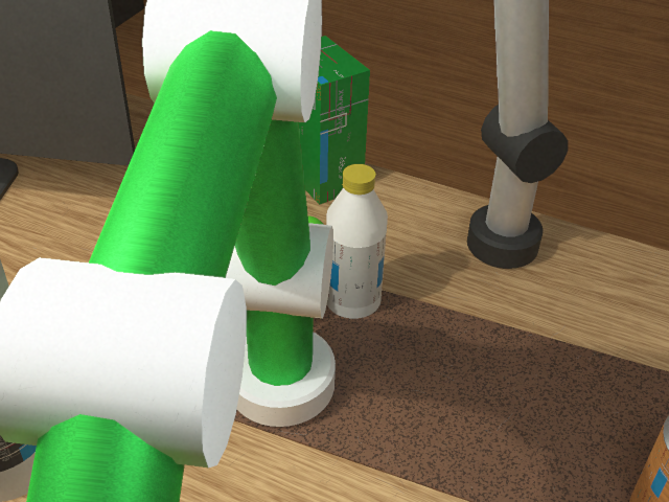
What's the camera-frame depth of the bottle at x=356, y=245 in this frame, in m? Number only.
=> 0.796
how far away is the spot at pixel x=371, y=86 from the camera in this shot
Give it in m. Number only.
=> 2.764
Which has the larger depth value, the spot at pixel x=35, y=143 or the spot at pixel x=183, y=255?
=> spot at pixel x=35, y=143
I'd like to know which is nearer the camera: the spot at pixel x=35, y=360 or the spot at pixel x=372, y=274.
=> spot at pixel x=35, y=360
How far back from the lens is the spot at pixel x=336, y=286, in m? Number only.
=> 0.840
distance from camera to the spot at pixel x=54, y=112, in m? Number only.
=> 0.878
